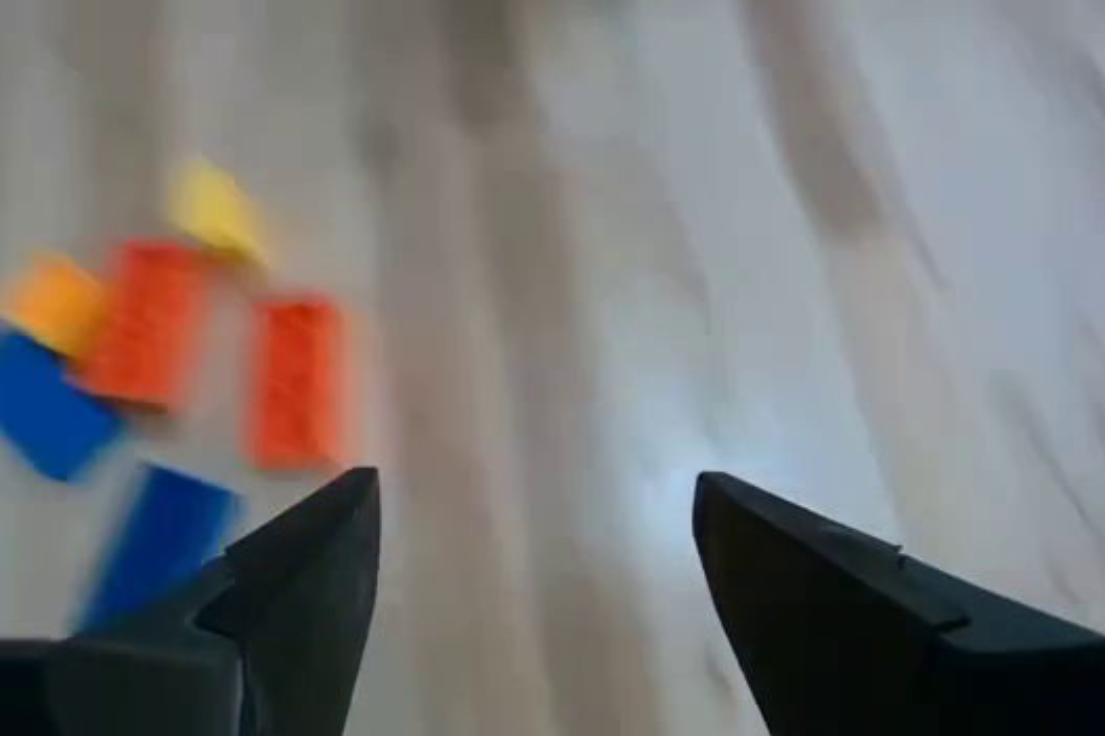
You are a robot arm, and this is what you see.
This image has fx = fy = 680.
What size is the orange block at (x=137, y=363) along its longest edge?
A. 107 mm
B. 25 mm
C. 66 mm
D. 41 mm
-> C. 66 mm
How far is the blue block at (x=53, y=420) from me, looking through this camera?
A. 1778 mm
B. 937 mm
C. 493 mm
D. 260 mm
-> D. 260 mm
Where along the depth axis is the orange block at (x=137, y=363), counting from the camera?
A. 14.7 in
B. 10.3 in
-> B. 10.3 in
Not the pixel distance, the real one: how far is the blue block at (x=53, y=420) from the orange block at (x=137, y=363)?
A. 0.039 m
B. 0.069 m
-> A. 0.039 m
